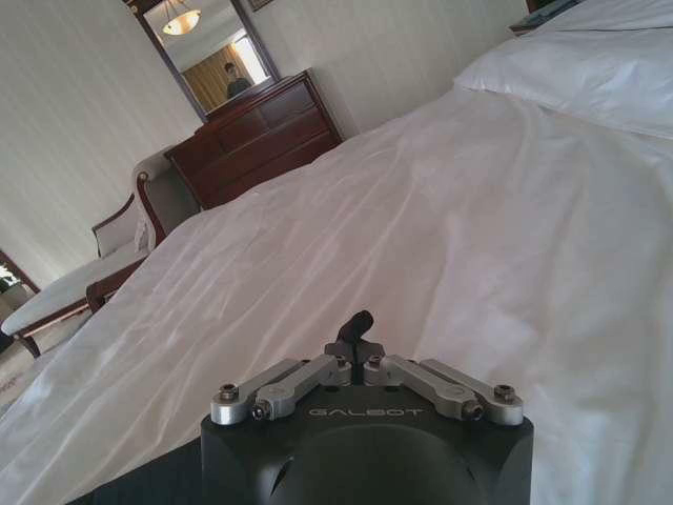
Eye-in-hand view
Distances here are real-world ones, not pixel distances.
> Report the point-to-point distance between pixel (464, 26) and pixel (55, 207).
~3.65 m
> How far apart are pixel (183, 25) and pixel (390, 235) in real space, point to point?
~3.04 m
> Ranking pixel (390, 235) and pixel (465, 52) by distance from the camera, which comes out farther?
pixel (465, 52)
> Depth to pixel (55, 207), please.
~3.57 m
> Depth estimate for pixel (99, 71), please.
~3.09 m
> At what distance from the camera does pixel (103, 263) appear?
~3.30 m
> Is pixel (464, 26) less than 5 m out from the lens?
yep
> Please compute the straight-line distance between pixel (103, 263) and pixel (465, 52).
~3.25 m
